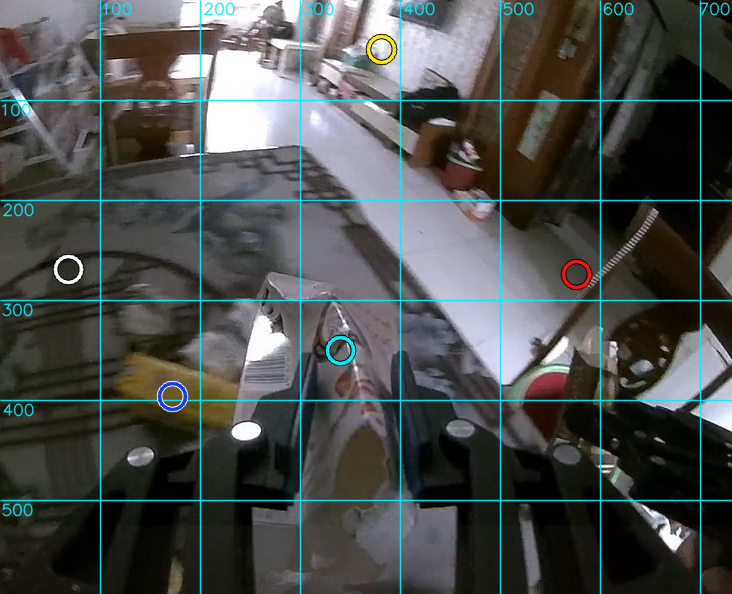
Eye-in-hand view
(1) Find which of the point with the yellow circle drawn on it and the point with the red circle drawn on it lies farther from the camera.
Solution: The point with the yellow circle drawn on it.
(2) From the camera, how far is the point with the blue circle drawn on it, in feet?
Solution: 0.8 ft.
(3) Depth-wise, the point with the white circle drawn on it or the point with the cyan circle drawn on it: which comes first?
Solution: The point with the cyan circle drawn on it.
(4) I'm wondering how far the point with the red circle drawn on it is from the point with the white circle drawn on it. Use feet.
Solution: 8.6 ft.
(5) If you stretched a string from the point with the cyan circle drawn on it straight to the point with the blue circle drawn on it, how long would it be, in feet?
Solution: 0.6 ft.
